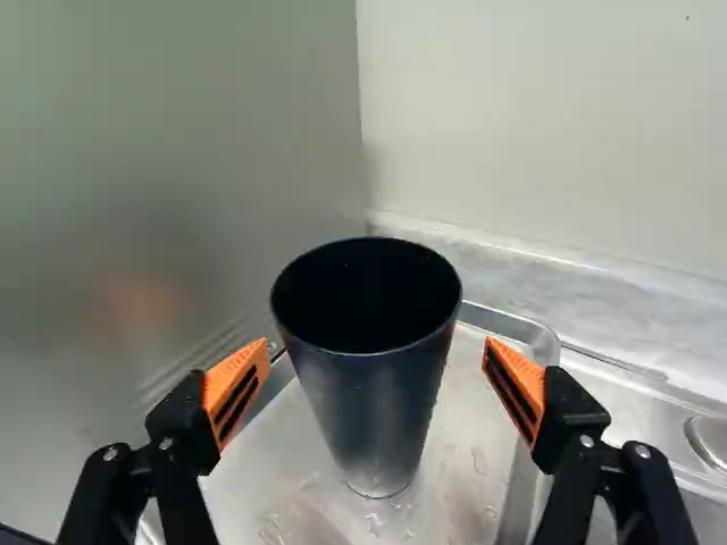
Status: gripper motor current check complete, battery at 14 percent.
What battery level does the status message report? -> 14 percent
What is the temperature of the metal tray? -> Can't tell from the photo
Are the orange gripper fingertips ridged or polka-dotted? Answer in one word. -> Ridged
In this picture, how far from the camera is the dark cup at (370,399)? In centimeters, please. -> 11.3
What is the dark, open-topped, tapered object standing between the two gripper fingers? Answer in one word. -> Cup
